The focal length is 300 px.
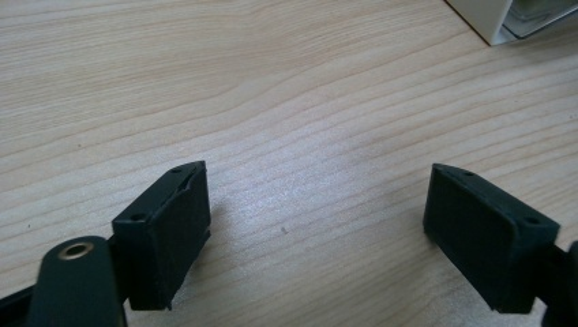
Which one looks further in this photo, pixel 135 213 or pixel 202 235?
pixel 202 235

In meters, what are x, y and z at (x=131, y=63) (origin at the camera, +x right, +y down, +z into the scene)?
(-0.075, -0.048, 0.141)

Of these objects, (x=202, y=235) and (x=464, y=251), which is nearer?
(x=464, y=251)

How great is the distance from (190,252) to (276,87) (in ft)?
0.272

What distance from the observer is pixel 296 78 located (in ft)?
0.451

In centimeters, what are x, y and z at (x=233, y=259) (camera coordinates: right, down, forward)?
(-1.9, 3.2, 9.9)

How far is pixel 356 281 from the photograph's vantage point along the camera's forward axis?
9.6cm

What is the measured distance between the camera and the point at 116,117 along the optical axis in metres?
0.126

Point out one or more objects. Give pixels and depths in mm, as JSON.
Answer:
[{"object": "table", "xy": [273, 82], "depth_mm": 136}]

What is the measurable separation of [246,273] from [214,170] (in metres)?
0.040

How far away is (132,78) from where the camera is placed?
136 mm

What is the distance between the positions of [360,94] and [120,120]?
10.5 cm

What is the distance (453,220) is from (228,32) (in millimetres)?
135

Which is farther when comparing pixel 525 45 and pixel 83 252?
pixel 525 45

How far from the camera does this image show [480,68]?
0.142m

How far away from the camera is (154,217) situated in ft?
0.211

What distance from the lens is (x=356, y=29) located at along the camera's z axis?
15.5cm

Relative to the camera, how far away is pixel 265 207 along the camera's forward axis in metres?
0.107
